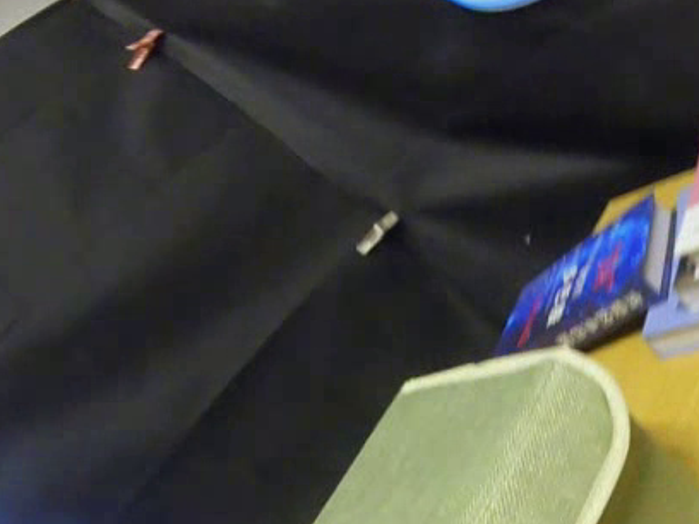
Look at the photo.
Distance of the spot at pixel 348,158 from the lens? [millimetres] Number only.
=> 1165
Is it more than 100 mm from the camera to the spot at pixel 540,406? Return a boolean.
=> True
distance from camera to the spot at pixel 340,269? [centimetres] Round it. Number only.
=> 111
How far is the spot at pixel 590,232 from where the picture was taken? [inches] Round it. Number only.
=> 41
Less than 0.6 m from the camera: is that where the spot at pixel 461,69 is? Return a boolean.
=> False
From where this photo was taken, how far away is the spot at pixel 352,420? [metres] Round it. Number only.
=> 0.97
